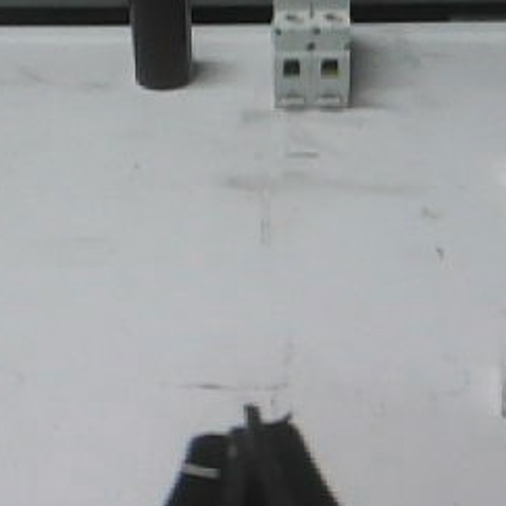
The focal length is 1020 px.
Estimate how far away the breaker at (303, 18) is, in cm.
46.2
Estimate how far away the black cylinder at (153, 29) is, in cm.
48.4
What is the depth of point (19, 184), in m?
0.442
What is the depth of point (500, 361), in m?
0.321
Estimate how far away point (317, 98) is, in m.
0.478
